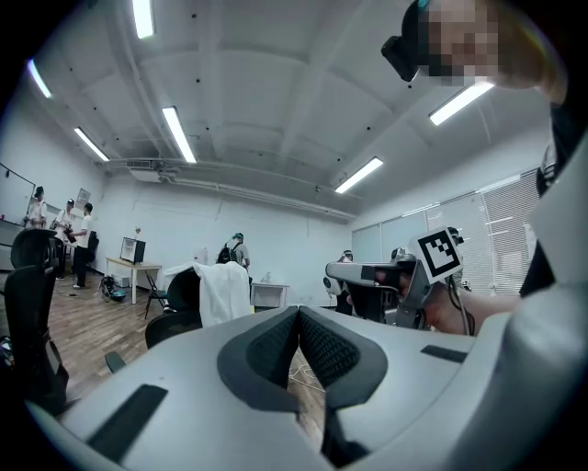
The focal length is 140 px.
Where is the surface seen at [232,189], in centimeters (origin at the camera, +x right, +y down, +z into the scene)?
(-149.3, -113.4, 306.7)

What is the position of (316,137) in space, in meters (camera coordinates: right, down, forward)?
(0.462, -2.161, 2.644)

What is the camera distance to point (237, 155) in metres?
3.236

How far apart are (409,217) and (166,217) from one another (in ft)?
19.499

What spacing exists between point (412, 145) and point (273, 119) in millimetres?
3004

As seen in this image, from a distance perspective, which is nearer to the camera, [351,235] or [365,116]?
[365,116]

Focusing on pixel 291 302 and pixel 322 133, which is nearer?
pixel 322 133

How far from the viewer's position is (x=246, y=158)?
3.378 meters

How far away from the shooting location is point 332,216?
4.508 metres

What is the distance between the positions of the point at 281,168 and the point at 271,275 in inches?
117.11

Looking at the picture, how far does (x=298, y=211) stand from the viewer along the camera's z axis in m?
4.159

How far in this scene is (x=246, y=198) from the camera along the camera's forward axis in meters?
3.744

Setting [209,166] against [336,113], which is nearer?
[336,113]

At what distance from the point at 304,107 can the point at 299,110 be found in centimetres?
12.4

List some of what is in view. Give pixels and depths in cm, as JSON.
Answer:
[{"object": "clothing", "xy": [224, 289], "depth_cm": 43.9}]

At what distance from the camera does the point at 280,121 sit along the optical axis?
7.650ft

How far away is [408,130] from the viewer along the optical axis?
6.145ft

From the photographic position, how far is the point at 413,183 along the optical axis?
2.472m
